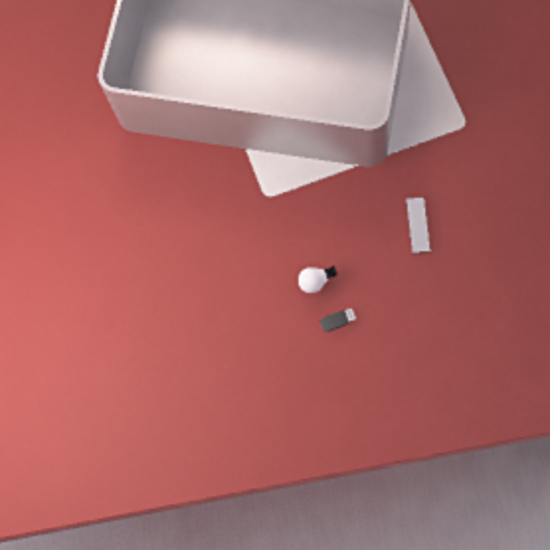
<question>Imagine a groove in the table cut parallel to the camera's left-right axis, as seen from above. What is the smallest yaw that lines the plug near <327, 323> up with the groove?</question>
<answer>21 deg.</answer>
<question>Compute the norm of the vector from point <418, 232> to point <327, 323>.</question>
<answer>15.6 centimeters.</answer>
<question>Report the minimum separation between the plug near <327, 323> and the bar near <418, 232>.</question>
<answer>9.9 centimeters.</answer>
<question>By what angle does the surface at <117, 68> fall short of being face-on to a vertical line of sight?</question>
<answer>90 deg.</answer>
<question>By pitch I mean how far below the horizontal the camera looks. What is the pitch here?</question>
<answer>70 deg.</answer>
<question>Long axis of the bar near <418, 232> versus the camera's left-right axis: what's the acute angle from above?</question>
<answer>86 deg.</answer>
